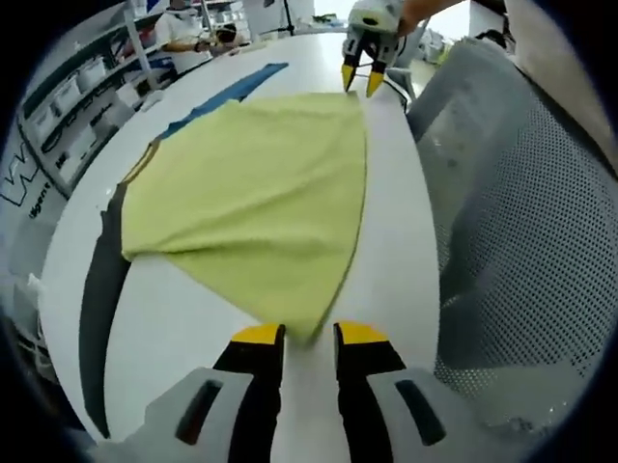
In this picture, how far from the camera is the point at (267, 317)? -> 13.7 cm
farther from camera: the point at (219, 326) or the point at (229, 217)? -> The point at (229, 217)
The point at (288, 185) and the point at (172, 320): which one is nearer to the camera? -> The point at (172, 320)
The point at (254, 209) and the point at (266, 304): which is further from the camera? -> The point at (254, 209)
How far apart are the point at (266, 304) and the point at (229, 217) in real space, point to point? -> 9.1 cm
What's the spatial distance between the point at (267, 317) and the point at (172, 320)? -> 9.4 cm
